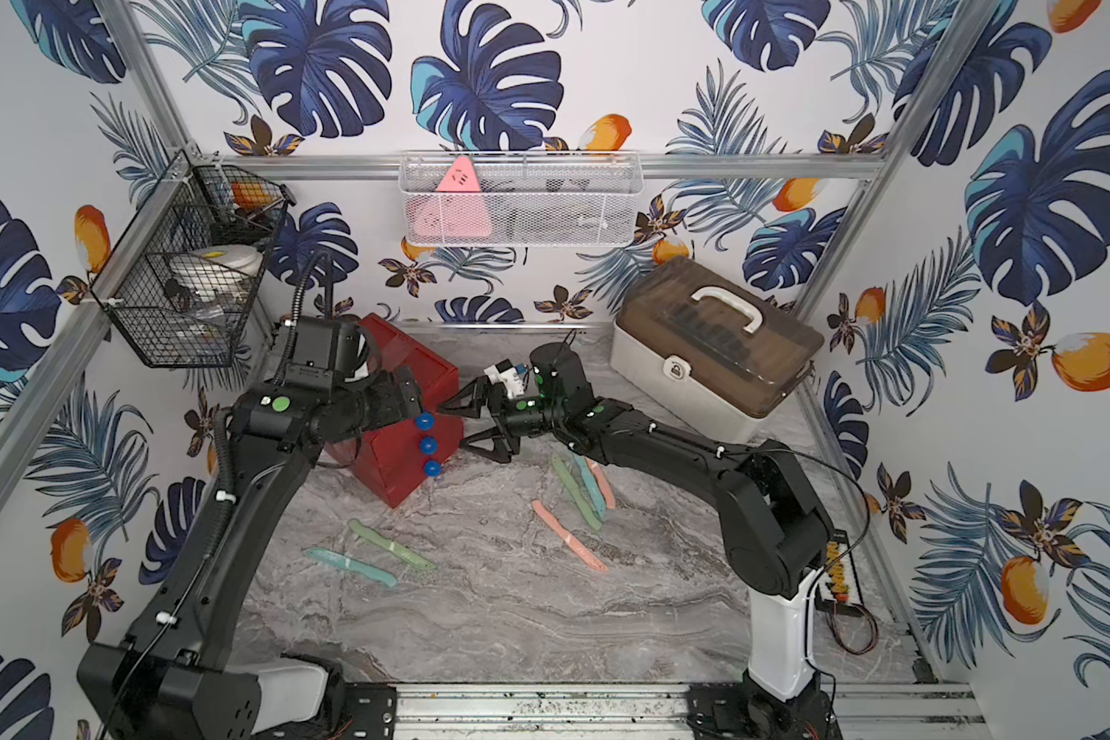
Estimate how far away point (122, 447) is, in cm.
80.7
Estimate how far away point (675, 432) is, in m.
0.631
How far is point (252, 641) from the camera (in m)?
0.828
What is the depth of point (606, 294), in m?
1.216
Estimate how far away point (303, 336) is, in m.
0.553
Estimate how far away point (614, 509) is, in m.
0.961
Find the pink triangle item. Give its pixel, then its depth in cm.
(457, 215), 89.4 cm
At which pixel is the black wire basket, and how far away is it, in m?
(182, 287), 0.841 m
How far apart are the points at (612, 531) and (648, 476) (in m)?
0.327
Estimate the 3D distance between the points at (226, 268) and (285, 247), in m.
0.323
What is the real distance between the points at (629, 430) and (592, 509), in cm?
34.5
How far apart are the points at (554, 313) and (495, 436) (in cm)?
54.2
